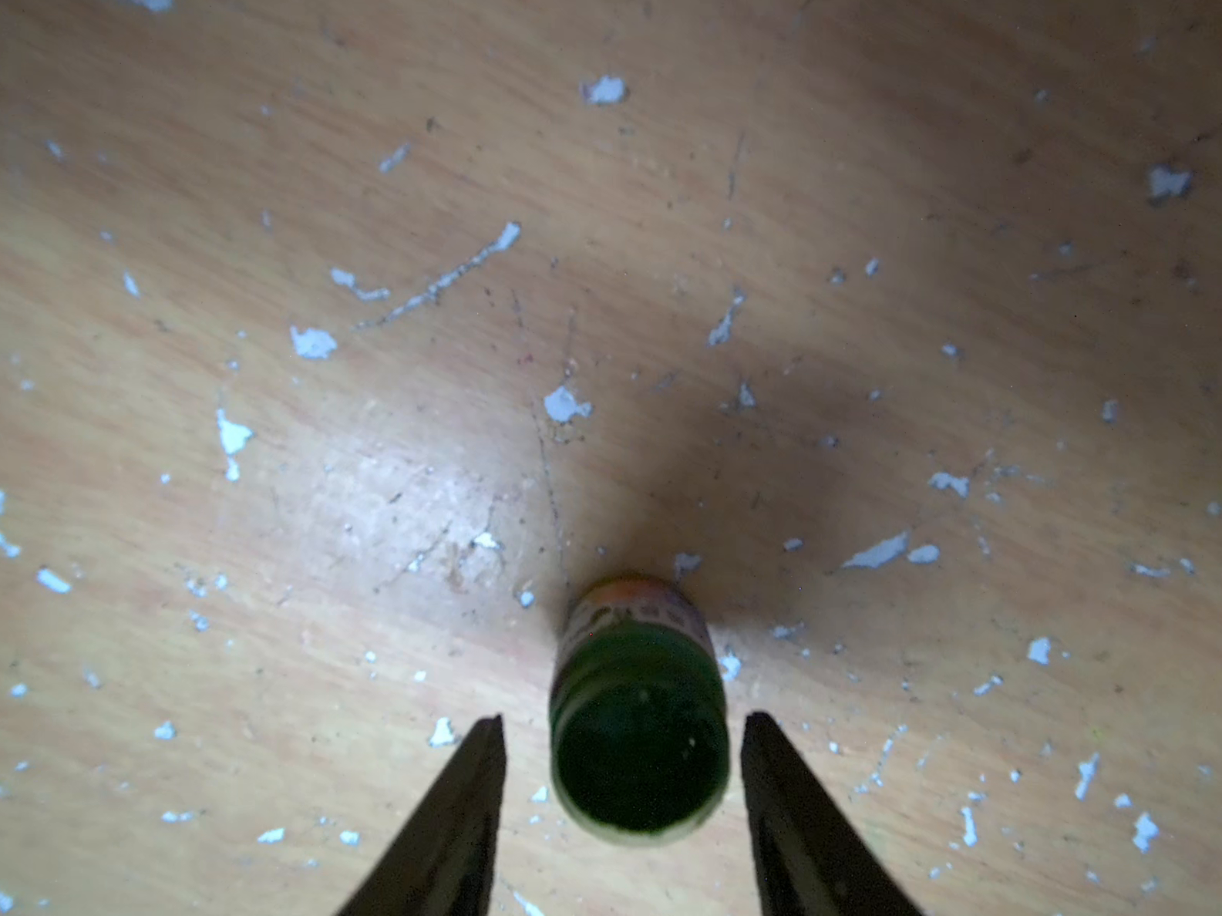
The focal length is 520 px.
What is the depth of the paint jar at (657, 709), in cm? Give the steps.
Real span ~ 2.9 cm
Edge pixels: (549, 712), (724, 708)
Apparent span = sqrt((724 - 549)**2 + (712 - 708)**2) = 175 px
Distance from the camera = focal length * real span / apparent span = 520 * 2.9 / 175 = 8.6 cm
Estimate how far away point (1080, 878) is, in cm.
13.3
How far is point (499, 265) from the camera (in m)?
0.10
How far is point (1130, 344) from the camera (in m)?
0.10
